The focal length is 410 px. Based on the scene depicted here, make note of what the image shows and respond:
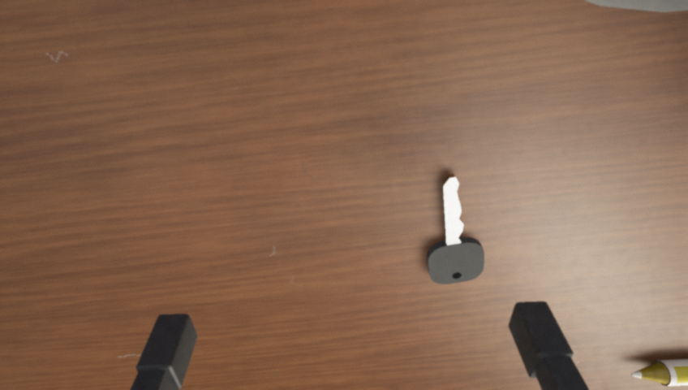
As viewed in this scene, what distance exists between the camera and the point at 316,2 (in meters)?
0.11

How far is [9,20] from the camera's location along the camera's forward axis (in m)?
0.11

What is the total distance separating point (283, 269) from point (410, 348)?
8.4cm

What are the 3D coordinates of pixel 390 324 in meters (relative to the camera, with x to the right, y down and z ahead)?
(0.022, 0.062, 0.195)

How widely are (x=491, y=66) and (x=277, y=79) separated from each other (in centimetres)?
6.5

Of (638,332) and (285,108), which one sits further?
(638,332)

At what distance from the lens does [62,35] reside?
0.11 m

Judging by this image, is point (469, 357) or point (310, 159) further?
point (469, 357)

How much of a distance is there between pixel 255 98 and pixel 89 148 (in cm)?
5.9

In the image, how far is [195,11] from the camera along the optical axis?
111mm

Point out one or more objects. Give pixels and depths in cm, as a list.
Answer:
- key (454, 250): 16.3 cm

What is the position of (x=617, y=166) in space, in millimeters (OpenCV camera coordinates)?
(98, -10, 145)

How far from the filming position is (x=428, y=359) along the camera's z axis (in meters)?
0.21

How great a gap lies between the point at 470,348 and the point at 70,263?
0.19 m

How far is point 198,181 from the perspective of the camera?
0.14 metres

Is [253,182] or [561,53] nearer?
[561,53]

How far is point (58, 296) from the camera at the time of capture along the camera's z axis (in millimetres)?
176

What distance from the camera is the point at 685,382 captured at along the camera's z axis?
8.33 inches
